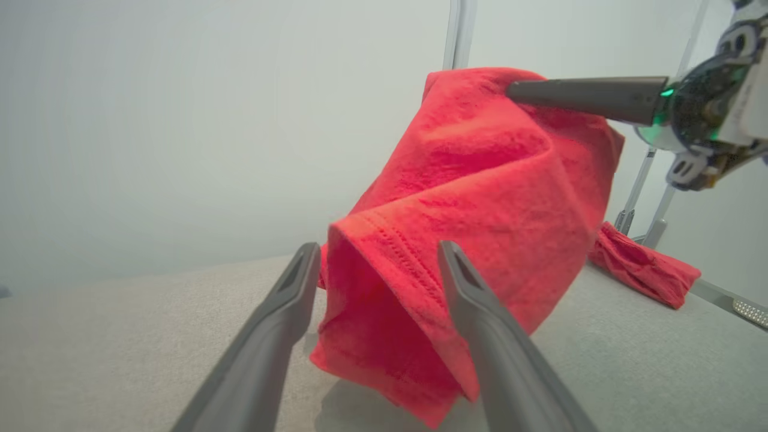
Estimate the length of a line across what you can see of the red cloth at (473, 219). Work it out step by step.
Real size ≈ 19.8 cm
Endpoints: (365, 385), (546, 108)
Size in the image = √((546 - 365)² + (385 - 108)²) = 331 px
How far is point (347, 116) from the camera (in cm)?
65.4
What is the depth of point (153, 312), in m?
0.294
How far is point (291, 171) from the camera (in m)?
0.650
